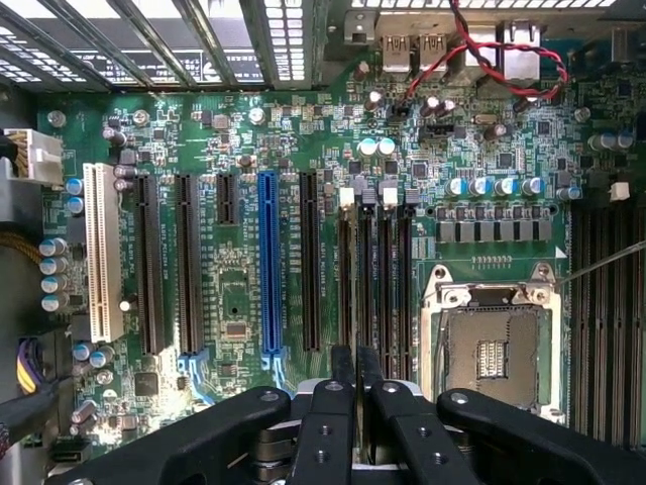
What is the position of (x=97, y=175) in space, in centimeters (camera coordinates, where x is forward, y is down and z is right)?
(18.7, -3.4, -10.7)

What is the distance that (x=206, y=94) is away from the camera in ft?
0.66

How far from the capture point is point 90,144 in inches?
7.91

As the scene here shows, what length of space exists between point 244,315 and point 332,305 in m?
0.05

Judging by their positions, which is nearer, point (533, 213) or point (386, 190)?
point (386, 190)

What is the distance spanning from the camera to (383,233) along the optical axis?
20.4 centimetres

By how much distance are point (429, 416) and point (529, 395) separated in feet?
0.51

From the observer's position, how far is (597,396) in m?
0.21

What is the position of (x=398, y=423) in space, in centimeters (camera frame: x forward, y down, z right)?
(8.9, 4.0, 1.7)

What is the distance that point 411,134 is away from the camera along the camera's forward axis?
206 mm

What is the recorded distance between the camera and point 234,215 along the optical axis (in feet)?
0.66

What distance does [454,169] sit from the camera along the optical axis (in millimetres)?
208

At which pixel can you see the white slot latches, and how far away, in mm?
(348, 197), 190 mm

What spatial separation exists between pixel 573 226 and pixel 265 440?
0.643 ft

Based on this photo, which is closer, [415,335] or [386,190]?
[386,190]

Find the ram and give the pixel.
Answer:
(355, 323)

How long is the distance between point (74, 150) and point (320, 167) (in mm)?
126

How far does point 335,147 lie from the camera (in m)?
0.21
